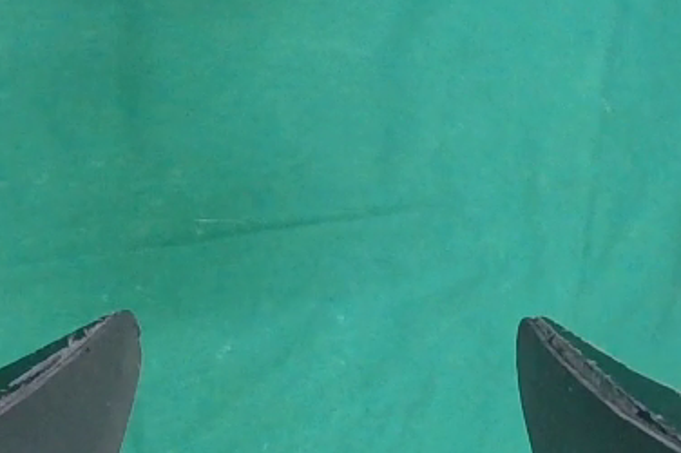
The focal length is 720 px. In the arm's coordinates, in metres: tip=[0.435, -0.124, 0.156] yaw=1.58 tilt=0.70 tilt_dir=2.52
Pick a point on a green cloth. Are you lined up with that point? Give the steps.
Green cloth: at (335, 89)
Going straight down, the gripper lands at: (183, 183)
Offset right in the picture: about 0.061 m
Offset up in the picture: about 0.032 m
Picture right, in the arm's axes = (cos(yaw), sin(yaw)) = (cos(1.58), sin(1.58)) = (-0.009, 1.000)
Picture up, in the arm's axes = (-sin(yaw), cos(yaw)) = (-1.000, -0.009)
Move = offset right * picture right + offset up * picture up = 0.061 * (-0.009, 1.000) + 0.032 * (-1.000, -0.009) = (-0.033, 0.061) m
Goal = tip + move = (0.435, -0.124) + (-0.033, 0.061) = (0.402, -0.063) m
Distance to move = sqrt((-0.033)^2 + 0.061^2) = 0.069 m
Lined up (within 0.02 m)? 0.069 >= 0.02, so no
